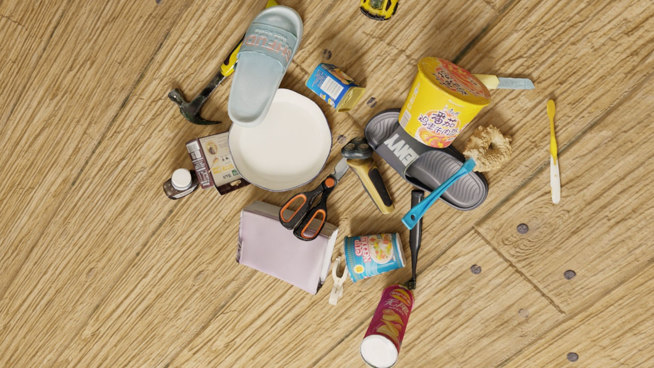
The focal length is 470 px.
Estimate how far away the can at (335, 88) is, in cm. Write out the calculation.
Edge pixels: (313, 71), (356, 103)
Actual span across the view ≈ 10.3 cm
Span in pixels = sqrt((356 - 313)^2 + (103 - 71)^2) = 54 px
Distance from the camera = focal length * actual span / span in pixels = 470 * 10.3 / 54 = 89.6 cm
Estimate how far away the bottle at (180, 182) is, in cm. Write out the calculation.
Edge pixels: (163, 191), (196, 176)
Actual span across the view ≈ 7.7 cm
Span in pixels = sqrt((196 - 163)^2 + (191 - 176)^2) = 36 px
Distance from the camera = focal length * actual span / span in pixels = 470 * 7.7 / 36 = 100.5 cm
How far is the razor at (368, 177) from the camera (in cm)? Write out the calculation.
Edge pixels: (348, 141), (394, 208)
Actual span across the view ≈ 16.0 cm
Span in pixels = sqrt((394 - 348)^2 + (208 - 141)^2) = 81 px
Distance from the camera = focal length * actual span / span in pixels = 470 * 16.0 / 81 = 92.8 cm
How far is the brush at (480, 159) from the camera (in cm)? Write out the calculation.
Edge pixels: (495, 127), (410, 229)
Actual span across the view ≈ 23.7 cm
Span in pixels = sqrt((495 - 410)^2 + (229 - 127)^2) = 133 px
Distance from the camera = focal length * actual span / span in pixels = 470 * 23.7 / 133 = 83.8 cm
